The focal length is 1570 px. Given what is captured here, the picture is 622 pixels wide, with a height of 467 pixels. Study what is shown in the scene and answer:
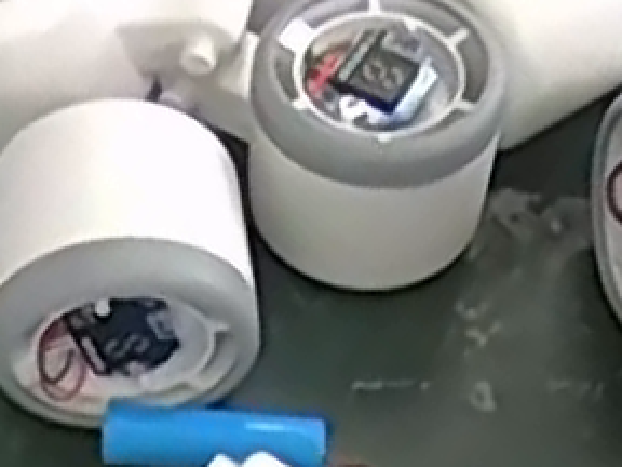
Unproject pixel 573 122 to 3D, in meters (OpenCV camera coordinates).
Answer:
(0.067, -0.028, 0.408)

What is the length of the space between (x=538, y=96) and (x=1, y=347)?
144 mm

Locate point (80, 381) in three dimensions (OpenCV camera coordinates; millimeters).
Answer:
(-52, 33, 350)

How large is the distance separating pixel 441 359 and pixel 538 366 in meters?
0.023

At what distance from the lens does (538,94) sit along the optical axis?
38.6 cm

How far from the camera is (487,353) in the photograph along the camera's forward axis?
0.381m

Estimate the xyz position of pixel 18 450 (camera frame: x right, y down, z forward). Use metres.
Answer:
(-0.066, 0.049, 0.350)

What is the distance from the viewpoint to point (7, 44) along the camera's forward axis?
14.25 inches

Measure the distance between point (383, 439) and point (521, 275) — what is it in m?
0.061

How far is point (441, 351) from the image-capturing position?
1.254 ft

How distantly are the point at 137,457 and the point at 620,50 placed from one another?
15.7cm

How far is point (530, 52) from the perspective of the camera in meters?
0.381

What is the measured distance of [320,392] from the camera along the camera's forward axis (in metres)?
0.370

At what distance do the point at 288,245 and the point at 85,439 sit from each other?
72mm

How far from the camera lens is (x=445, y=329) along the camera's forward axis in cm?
38.6

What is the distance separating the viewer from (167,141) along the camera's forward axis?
34.9 centimetres

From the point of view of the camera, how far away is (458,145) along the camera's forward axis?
0.357 metres
